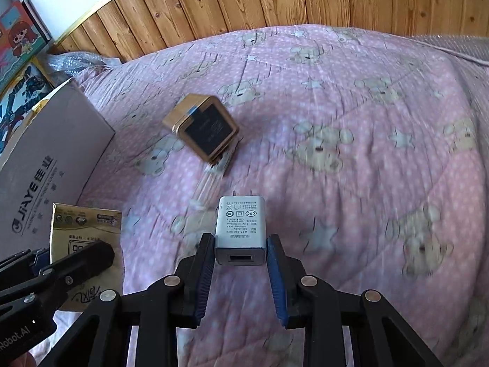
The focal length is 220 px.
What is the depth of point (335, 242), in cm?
13.8
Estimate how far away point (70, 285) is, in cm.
8.5
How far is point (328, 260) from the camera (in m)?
0.13
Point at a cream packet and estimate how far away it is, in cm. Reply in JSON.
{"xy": [75, 225], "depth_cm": 10.9}
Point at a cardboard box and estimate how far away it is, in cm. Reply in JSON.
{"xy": [199, 119], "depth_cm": 16.9}
